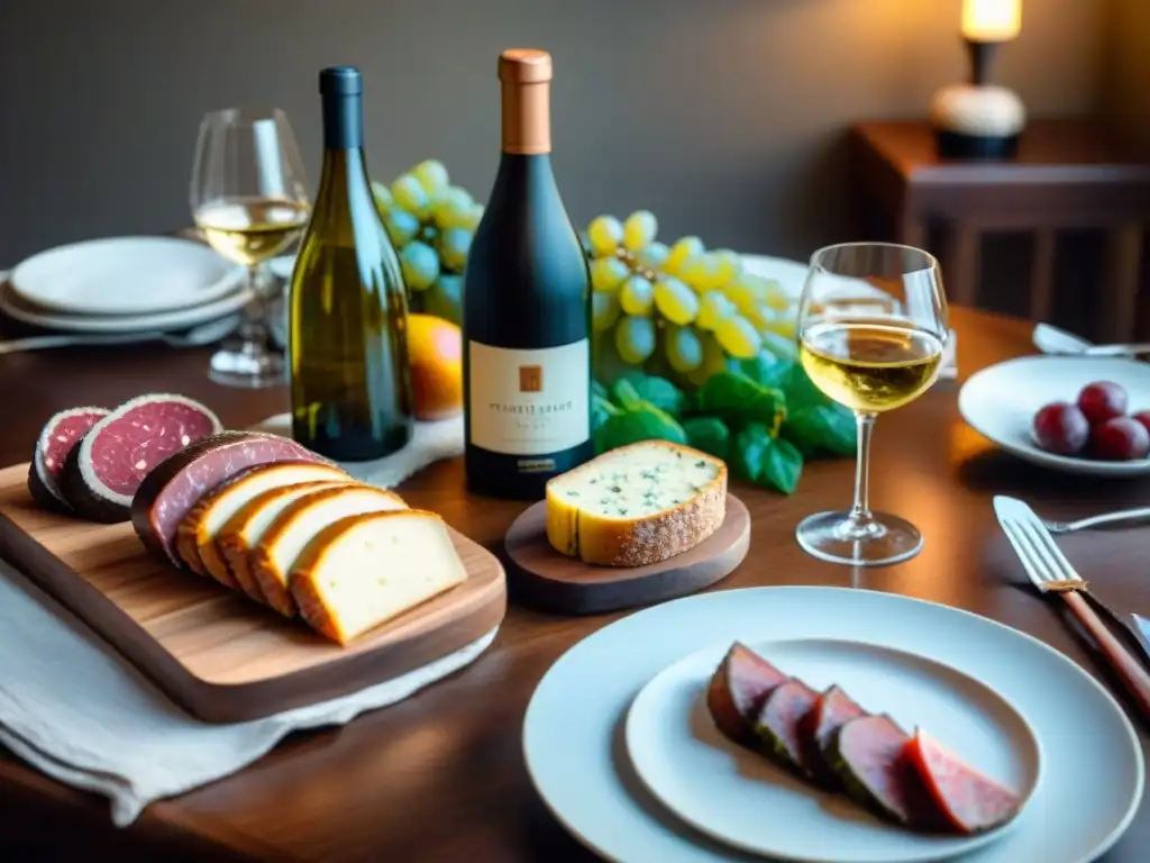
[request] Which is closer: the bunch of green grapes @ [676, 303], the round white plate @ [125, 276]?
[reply] the bunch of green grapes
[request] Next: overall length of the green glass wine bottle @ [526, 307]. A rough figure will do.
[reply] 0.3 m
[request] how wide would u say the bunch of green grapes @ [676, 303] is
A rough figure will do.
[reply] 0.1 m
